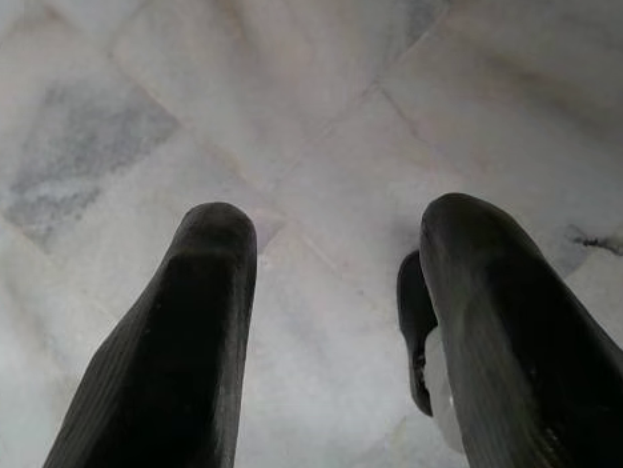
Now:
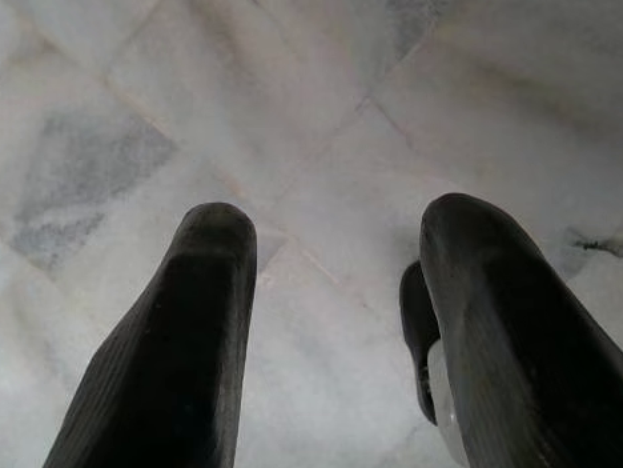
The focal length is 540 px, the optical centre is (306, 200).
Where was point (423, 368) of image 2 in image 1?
[419, 357]
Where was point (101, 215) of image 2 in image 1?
[99, 189]
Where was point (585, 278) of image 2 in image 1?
[583, 274]
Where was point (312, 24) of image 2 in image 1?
[322, 6]
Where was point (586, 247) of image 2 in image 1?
[586, 244]
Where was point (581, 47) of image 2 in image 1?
[591, 43]
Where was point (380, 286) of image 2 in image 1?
[377, 273]
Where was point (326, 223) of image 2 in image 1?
[327, 208]
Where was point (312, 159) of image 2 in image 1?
[315, 142]
